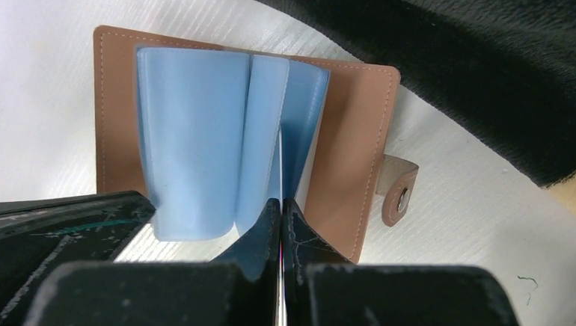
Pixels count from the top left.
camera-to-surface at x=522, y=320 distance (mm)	178
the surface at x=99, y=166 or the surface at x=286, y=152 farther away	surface at x=99, y=166
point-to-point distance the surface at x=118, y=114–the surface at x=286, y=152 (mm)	88
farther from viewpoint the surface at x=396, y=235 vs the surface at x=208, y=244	surface at x=208, y=244
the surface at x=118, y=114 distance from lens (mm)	158
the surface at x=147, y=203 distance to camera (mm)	154
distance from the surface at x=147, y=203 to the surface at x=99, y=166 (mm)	37
